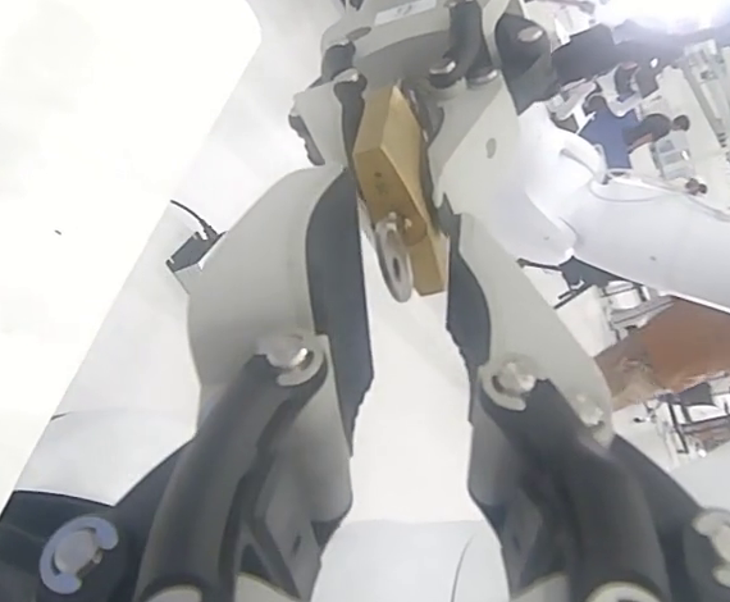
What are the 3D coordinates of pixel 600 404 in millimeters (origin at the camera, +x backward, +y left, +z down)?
(-88, -34, 15)

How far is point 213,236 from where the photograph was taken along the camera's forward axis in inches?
53.26

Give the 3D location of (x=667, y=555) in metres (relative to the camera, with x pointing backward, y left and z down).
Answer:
(-0.073, -0.036, 0.030)

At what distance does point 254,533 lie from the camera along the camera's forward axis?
78mm

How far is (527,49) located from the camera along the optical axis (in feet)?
0.574

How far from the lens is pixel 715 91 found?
4.816 meters

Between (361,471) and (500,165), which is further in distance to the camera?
(361,471)

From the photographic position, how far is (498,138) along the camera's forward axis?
0.164m

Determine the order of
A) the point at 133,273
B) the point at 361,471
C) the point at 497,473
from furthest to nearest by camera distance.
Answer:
1. the point at 361,471
2. the point at 133,273
3. the point at 497,473

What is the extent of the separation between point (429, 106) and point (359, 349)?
81 mm

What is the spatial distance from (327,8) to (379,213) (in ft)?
8.213

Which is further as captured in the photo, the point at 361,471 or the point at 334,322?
the point at 361,471

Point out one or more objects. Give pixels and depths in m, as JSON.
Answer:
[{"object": "brass padlock", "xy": [389, 162], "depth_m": 0.134}, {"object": "small silver key", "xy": [389, 249], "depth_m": 0.139}]

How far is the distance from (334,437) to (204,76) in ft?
1.758

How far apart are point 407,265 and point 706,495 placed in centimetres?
31.7

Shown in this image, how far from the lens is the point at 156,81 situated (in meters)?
0.503

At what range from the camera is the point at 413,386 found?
6.874ft

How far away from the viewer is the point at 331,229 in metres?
0.117
